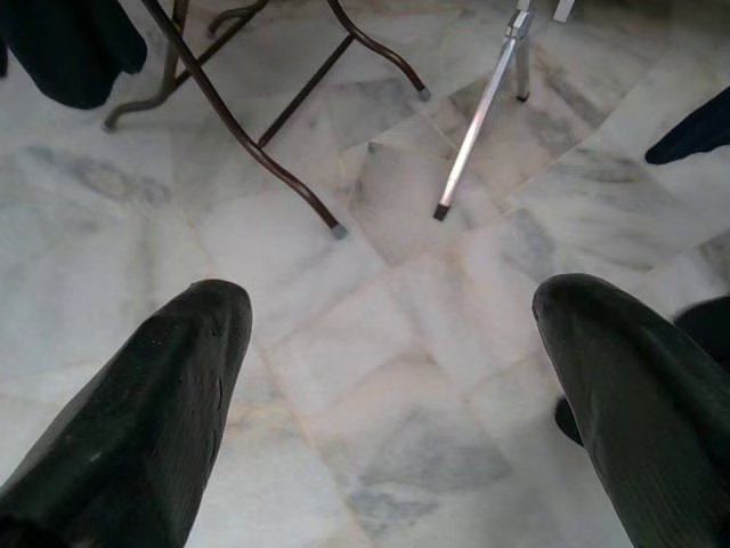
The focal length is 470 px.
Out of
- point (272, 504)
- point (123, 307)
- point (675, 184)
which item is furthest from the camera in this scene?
point (675, 184)

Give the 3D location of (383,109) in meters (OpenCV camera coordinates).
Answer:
(0.036, -0.378, 1.041)

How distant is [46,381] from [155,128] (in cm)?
54.7

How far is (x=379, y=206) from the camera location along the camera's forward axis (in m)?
0.910

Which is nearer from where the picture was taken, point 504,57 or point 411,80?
point 504,57

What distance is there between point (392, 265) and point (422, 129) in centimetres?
35.2

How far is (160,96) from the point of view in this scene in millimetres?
848

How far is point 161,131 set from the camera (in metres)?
0.973

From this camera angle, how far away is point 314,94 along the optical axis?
1057mm

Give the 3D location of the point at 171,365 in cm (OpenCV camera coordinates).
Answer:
(-2.8, 1.3, 6.5)

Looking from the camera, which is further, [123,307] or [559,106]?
[559,106]

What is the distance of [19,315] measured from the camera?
777 mm

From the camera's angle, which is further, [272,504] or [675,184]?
[675,184]

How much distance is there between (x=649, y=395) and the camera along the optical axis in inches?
2.59

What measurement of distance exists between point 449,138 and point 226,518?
820mm

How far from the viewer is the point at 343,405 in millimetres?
719

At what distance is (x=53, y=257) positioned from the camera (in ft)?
2.702

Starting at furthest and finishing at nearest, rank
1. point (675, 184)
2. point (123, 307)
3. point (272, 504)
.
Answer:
point (675, 184), point (123, 307), point (272, 504)

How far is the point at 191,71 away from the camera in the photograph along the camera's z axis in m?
0.721

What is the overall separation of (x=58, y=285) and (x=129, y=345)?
88.9cm

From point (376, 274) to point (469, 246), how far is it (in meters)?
0.187

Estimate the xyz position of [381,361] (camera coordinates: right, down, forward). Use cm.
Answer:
(2.2, 13.9, 75.9)

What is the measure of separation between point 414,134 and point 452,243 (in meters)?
0.287
